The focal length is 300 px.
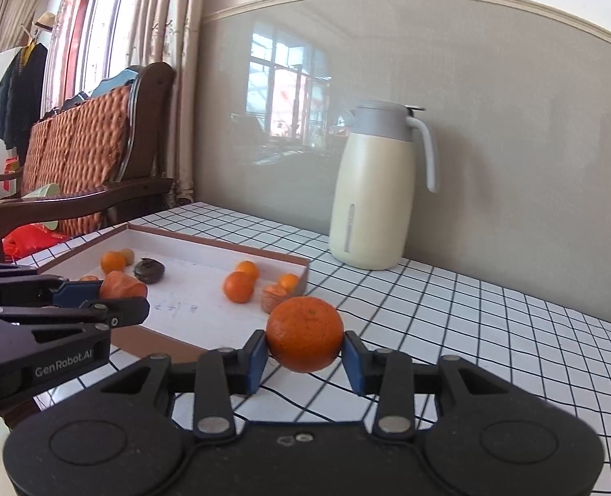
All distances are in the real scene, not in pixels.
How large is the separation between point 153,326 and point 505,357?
423 millimetres

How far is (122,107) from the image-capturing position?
68.6cm

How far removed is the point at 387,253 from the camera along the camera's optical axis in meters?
0.498

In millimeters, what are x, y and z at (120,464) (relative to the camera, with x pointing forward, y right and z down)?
(37, -33, 38)

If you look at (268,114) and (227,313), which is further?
(268,114)

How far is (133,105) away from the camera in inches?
26.12

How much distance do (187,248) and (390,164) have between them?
0.340 meters

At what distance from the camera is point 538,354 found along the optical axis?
307mm

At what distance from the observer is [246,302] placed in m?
0.379

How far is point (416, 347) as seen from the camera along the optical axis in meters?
0.325

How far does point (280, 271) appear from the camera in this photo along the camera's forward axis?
425 mm

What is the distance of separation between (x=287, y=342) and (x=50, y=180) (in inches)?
56.74

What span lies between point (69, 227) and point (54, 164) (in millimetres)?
443

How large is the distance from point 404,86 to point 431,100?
61 millimetres

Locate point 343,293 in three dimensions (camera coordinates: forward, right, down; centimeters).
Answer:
(43.2, 5.5, 6.4)

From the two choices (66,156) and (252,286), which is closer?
(252,286)

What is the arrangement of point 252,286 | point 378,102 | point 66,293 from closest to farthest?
point 66,293, point 252,286, point 378,102

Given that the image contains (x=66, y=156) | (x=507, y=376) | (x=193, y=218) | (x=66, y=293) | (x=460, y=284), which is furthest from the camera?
(x=66, y=156)

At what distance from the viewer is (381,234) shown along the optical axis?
18.99 inches

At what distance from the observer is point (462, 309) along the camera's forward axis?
0.409 meters

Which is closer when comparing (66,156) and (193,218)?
(193,218)

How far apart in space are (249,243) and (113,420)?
1.727 ft

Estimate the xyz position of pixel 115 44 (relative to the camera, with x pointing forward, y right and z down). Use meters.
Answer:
(1.136, -1.006, -1.109)
